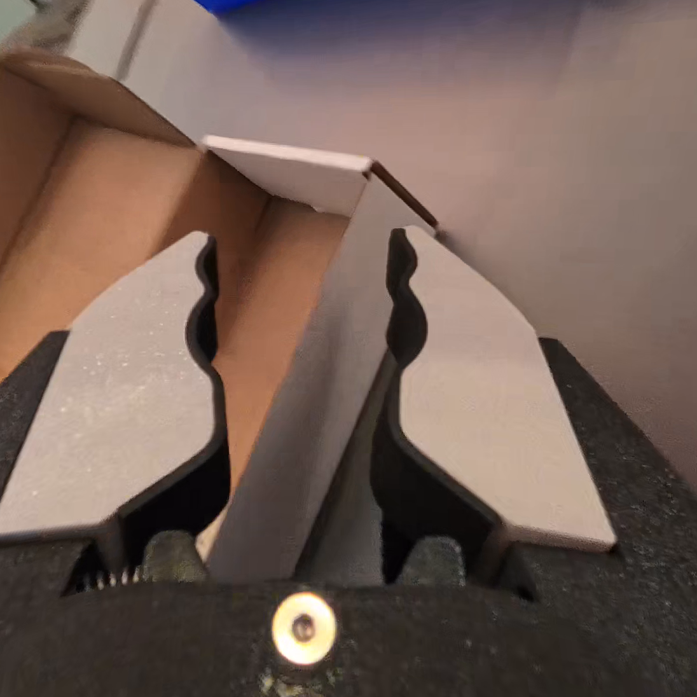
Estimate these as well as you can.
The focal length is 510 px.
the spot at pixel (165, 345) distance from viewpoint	8.7 centimetres
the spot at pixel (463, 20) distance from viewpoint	22.3 centimetres
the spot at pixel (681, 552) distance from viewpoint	6.8 centimetres
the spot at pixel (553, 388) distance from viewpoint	8.7 centimetres
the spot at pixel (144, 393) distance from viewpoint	7.9 centimetres
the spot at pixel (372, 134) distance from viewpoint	24.0 centimetres
